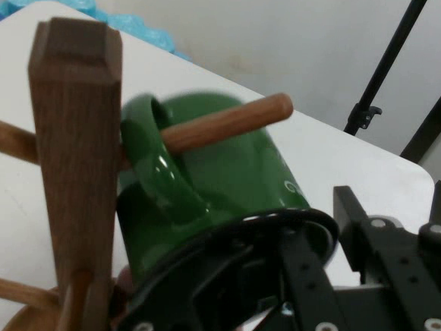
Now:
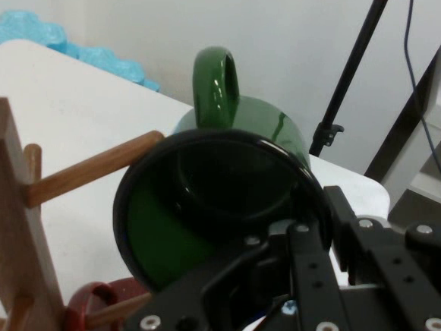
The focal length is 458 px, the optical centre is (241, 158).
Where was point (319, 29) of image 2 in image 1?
[360, 5]
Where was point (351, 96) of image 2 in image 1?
[389, 78]
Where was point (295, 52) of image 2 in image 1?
[332, 29]
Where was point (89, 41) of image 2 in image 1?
[117, 12]
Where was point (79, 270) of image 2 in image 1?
hidden
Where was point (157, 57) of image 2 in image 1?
[186, 31]
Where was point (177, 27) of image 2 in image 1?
[209, 0]
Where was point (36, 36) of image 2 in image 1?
[65, 0]
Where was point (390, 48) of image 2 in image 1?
[435, 29]
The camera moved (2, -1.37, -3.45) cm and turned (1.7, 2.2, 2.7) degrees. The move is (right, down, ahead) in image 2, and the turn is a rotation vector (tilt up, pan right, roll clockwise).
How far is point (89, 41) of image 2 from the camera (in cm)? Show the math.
In image 1: (117, 12)
Lens distortion: small
Corrected for the turn = (117, 12) rotated by (-1.7, -2.2, -2.7) degrees = (93, 32)
Shift in y = 32 − 41 = -9 px, too small to triangulate
Estimated depth ≈ 116.8 cm
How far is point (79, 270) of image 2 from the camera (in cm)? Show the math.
In image 1: hidden, so can't triangulate
Estimated depth ≈ 45.3 cm
